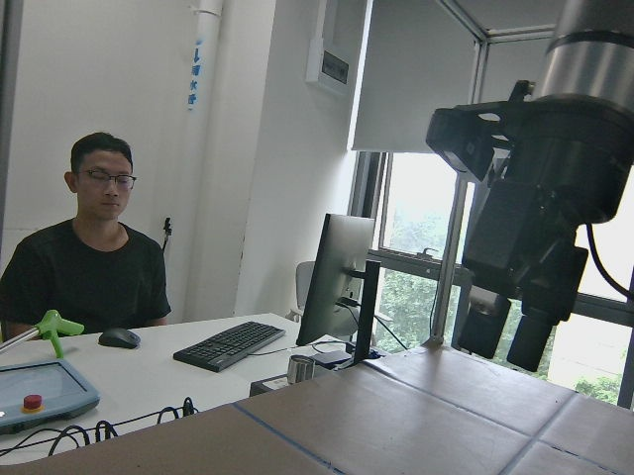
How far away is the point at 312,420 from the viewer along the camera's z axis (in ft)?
2.586

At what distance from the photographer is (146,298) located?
61.06 inches

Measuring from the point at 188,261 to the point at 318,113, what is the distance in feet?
3.861

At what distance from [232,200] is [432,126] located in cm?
225.4

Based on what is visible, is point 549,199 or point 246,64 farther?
point 246,64

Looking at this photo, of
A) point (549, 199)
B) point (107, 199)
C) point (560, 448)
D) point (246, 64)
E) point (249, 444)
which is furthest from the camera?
point (246, 64)

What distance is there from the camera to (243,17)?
8.249ft

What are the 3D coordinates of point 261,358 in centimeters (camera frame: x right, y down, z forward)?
(-16.4, 34.4, 133.6)

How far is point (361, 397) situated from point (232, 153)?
1.888 meters

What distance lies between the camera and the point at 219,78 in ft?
8.552

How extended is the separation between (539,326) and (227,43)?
102.41 inches

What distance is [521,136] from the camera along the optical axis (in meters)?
0.321

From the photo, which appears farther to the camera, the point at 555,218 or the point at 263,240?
the point at 263,240

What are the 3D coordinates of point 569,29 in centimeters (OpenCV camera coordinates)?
(16.6, -14.0, 30.3)

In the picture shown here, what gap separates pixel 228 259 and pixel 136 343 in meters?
1.287

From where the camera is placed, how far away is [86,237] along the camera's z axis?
1.415m

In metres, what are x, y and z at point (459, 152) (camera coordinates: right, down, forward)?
(0.109, -0.067, 0.355)

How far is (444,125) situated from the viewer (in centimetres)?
34.9

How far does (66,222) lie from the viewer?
1440 millimetres

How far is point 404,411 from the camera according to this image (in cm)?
88.5

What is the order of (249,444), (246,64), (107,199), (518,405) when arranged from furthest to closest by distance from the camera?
1. (246,64)
2. (107,199)
3. (518,405)
4. (249,444)

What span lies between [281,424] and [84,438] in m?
0.299

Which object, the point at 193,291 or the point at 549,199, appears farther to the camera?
the point at 193,291
